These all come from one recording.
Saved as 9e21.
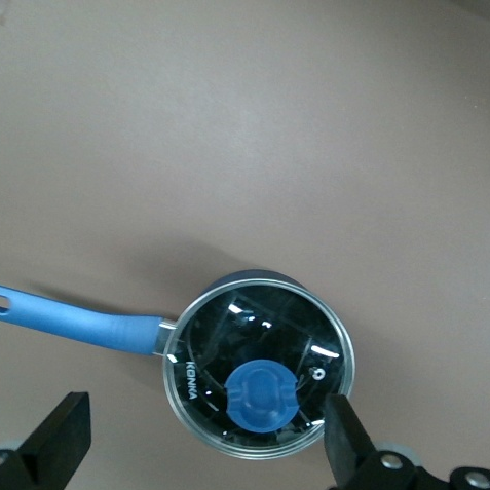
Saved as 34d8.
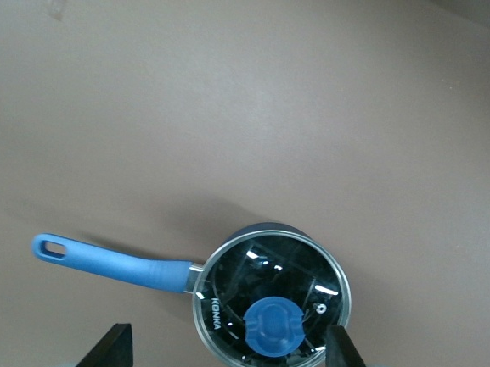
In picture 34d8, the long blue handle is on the left.
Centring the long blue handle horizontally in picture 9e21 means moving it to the right.
